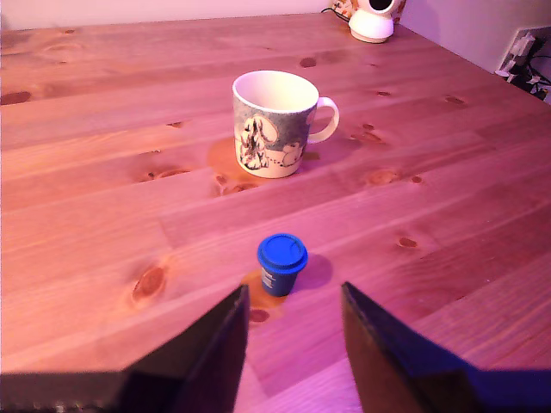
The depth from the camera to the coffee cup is 13.9 inches.
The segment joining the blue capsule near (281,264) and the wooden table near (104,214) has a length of 6.8 inches.
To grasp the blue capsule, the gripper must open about 1.3 inches.
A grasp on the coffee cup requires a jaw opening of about 4.3 inches.
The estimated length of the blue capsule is 1.9 inches.
